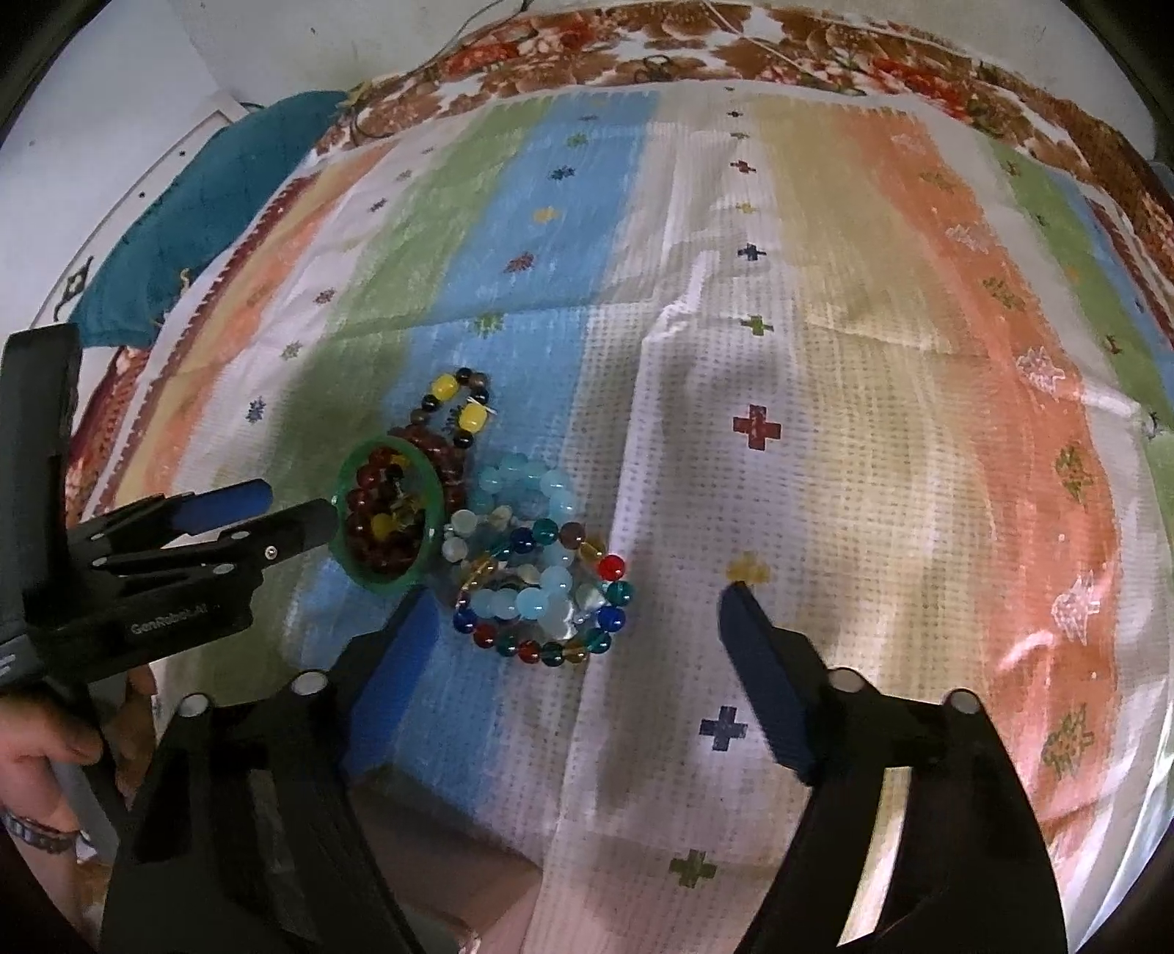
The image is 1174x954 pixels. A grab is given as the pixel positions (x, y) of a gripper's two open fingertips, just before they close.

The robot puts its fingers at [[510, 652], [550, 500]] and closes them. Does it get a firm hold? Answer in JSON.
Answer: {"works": true}

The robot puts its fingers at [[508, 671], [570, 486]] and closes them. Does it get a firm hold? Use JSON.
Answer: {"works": true}

